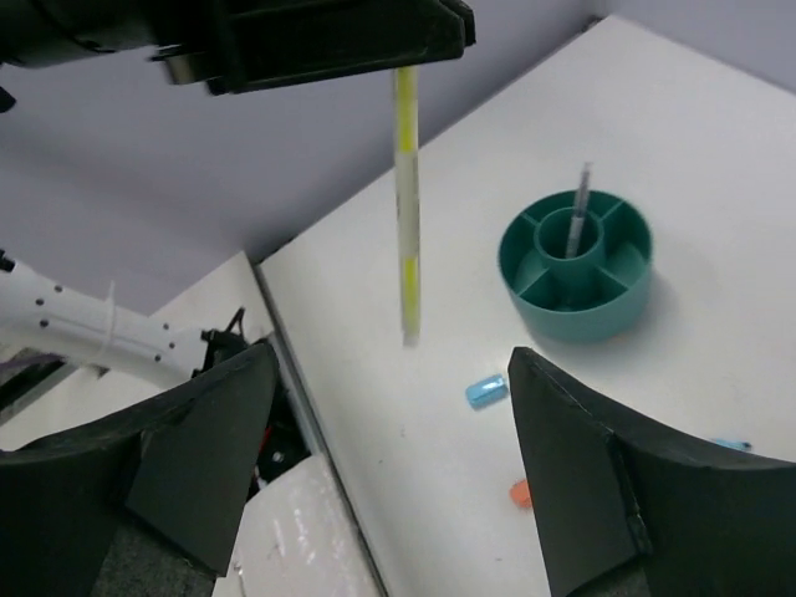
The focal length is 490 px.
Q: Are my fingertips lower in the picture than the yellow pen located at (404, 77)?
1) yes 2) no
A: 1
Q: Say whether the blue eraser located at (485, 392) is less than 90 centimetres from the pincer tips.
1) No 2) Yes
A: 2
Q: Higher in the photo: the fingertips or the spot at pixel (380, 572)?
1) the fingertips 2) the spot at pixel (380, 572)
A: 1
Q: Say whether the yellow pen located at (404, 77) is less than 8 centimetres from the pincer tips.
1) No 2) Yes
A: 1
